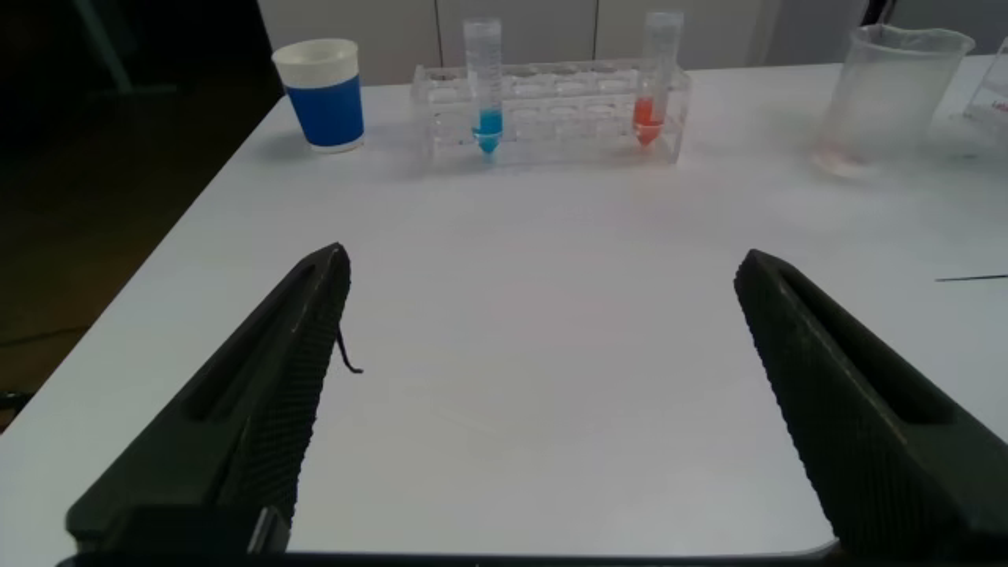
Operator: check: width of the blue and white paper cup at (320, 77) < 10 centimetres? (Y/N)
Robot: Y
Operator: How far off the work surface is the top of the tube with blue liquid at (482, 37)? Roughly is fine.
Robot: It reaches 12 centimetres.
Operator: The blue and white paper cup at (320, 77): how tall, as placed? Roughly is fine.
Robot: It's 9 centimetres tall.
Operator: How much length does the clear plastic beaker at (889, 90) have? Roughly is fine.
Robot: About 12 centimetres.
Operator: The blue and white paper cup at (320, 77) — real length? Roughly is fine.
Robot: It's 10 centimetres long.
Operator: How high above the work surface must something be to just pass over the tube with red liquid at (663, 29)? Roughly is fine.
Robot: It reaches 12 centimetres.
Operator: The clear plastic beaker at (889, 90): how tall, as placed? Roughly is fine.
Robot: Its top is 10 centimetres up.
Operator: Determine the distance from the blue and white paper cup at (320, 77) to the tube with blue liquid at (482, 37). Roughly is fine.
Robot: I get 15 centimetres.
